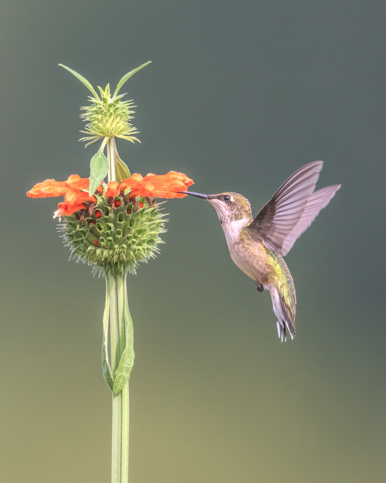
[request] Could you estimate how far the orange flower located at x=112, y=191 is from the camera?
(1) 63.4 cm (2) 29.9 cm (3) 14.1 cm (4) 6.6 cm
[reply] (2)
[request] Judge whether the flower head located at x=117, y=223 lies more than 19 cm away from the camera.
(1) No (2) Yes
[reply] (2)
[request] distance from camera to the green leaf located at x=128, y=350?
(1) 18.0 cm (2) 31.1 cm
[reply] (2)
